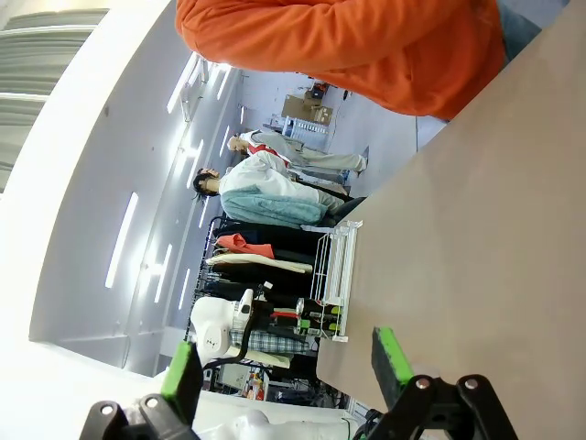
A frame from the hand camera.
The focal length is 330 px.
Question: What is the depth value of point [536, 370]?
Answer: Estimated at 296 mm.

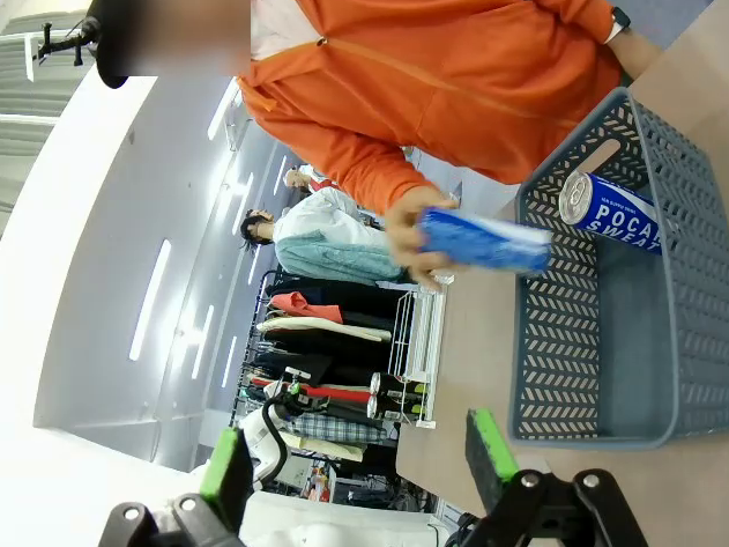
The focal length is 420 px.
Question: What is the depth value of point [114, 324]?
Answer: Estimated at 2520 mm.

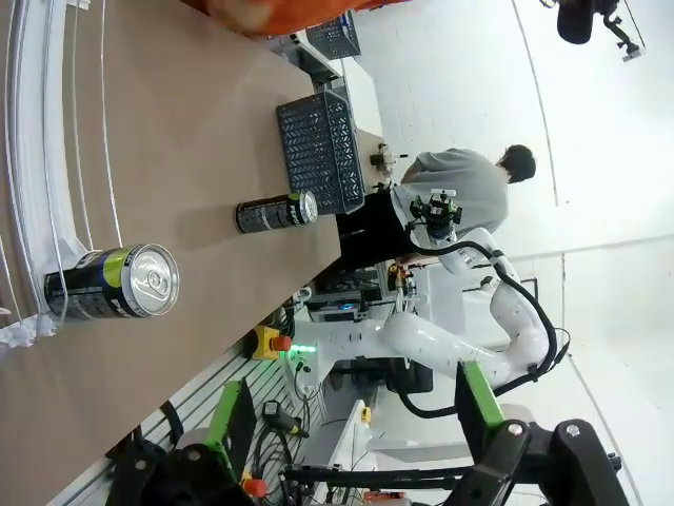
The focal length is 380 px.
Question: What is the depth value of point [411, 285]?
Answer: Estimated at 3038 mm.

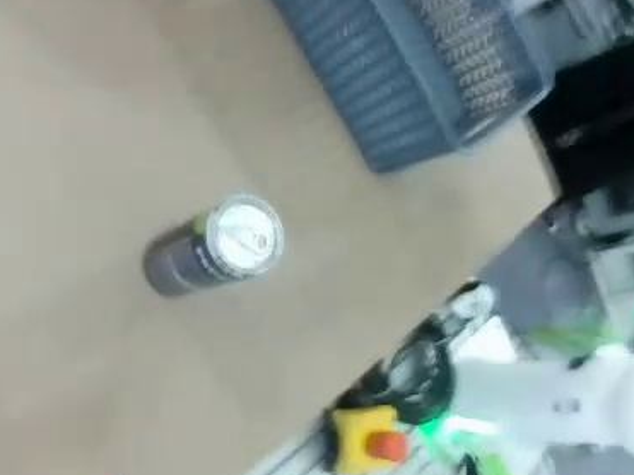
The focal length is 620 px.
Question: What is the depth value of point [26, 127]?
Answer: Estimated at 465 mm.

